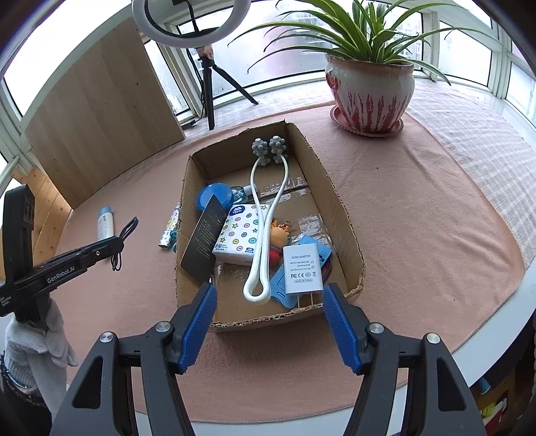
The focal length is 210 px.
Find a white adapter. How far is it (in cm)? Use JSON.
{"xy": [302, 259], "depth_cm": 19.3}
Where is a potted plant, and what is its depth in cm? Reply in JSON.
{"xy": [369, 76], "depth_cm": 20.6}
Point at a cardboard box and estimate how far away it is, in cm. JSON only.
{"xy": [313, 208], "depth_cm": 26.3}
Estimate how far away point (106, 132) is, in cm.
39.1
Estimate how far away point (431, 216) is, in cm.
21.7
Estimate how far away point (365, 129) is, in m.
0.31
